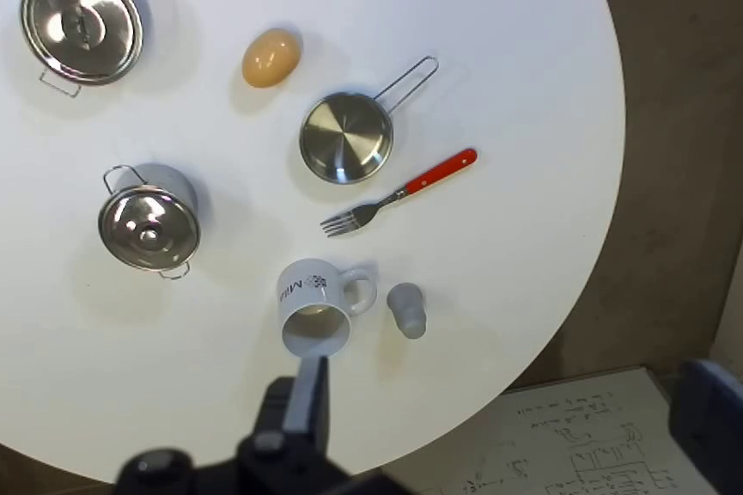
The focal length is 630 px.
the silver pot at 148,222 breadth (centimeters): 9.1
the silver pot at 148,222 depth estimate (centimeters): 60.7
